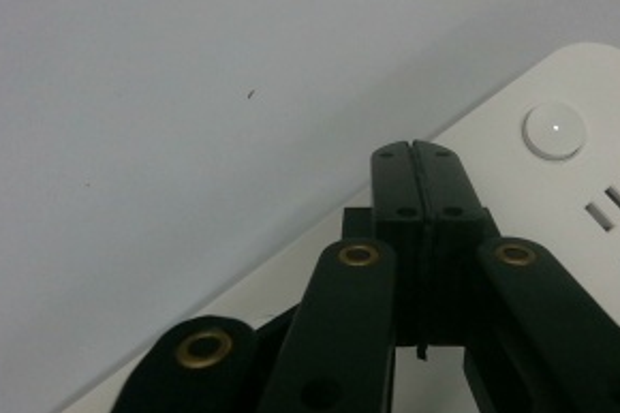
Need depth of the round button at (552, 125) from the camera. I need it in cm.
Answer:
That's 11.2 cm.
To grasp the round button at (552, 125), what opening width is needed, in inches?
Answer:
Around 0.6 in, I'd say.
